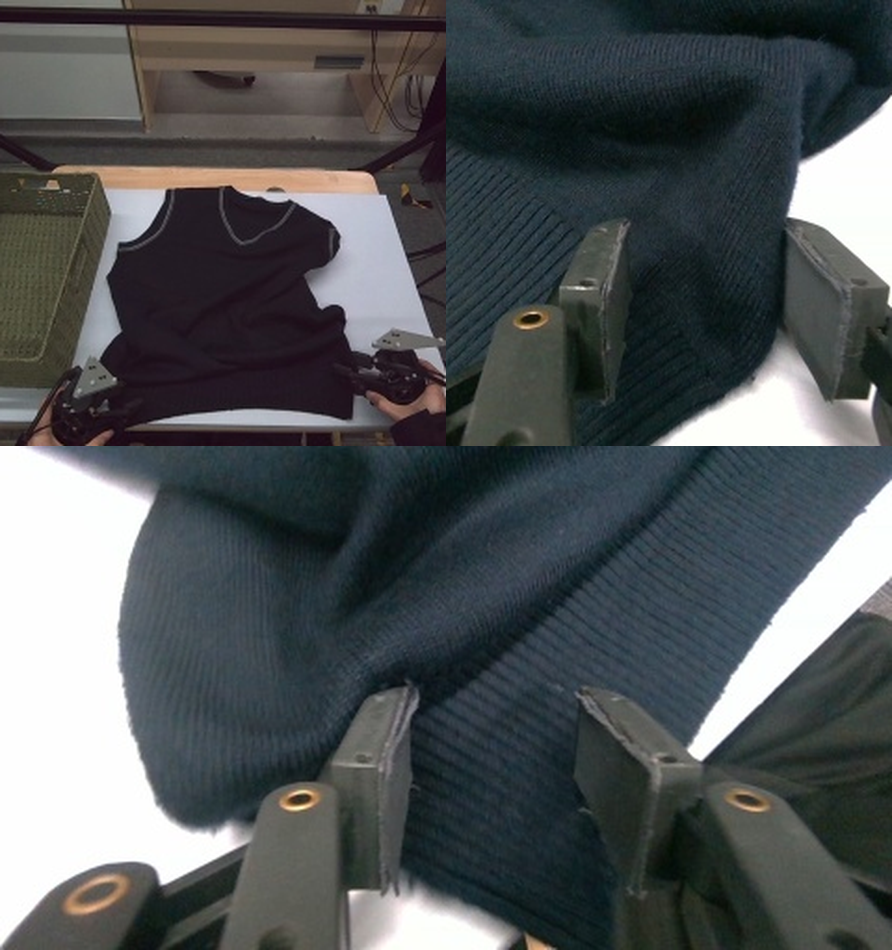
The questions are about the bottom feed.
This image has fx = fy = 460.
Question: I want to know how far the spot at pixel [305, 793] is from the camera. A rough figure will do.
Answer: around 7 cm

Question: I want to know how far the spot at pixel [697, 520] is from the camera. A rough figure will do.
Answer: around 13 cm

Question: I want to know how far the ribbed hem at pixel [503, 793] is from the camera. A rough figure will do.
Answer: around 10 cm

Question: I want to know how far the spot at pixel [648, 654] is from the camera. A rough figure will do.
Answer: around 12 cm

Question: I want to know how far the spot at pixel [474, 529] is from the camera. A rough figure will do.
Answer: around 11 cm

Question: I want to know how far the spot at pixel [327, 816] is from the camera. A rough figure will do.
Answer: around 6 cm

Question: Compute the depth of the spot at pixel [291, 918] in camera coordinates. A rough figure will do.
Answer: around 5 cm

